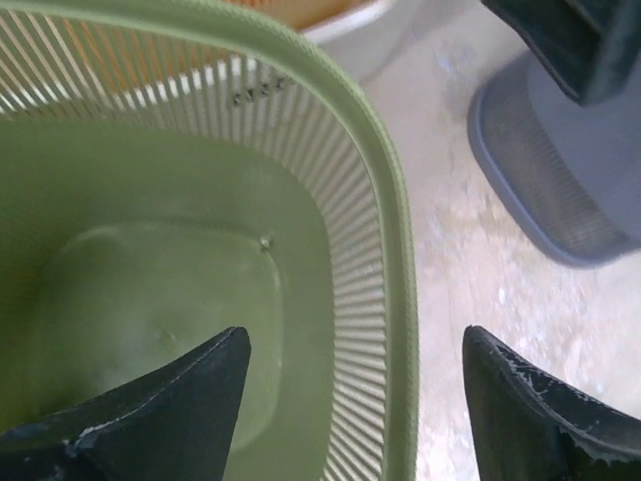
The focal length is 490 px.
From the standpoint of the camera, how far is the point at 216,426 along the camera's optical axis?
0.12 m

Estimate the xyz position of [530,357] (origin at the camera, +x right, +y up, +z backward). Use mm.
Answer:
(219, -121, -486)

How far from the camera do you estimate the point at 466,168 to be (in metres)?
0.51

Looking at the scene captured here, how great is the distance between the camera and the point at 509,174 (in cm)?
48.3

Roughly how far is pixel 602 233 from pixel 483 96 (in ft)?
0.60

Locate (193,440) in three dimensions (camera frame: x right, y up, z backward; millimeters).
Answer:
(-26, -41, -104)

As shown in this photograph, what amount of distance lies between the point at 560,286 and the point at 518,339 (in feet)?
0.26

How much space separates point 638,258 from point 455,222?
0.761ft

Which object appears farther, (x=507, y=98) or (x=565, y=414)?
(x=507, y=98)

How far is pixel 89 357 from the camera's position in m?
0.43

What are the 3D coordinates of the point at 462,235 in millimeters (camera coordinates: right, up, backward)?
(147, 5, -497)

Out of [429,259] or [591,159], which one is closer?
[591,159]

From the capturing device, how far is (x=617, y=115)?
0.35 m

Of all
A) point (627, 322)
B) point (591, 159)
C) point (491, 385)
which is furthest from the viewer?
point (627, 322)

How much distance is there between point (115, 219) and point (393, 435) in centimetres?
33.9

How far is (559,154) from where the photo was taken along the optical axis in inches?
16.23

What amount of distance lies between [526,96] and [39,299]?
44.9cm

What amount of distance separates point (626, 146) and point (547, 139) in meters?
0.07

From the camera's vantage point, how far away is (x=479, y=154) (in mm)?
507

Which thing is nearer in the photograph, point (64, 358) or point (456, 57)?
point (64, 358)

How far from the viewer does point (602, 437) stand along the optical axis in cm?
6.5

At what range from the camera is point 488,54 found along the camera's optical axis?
0.54m

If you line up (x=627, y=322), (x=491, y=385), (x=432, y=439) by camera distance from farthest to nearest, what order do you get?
1. (x=627, y=322)
2. (x=432, y=439)
3. (x=491, y=385)
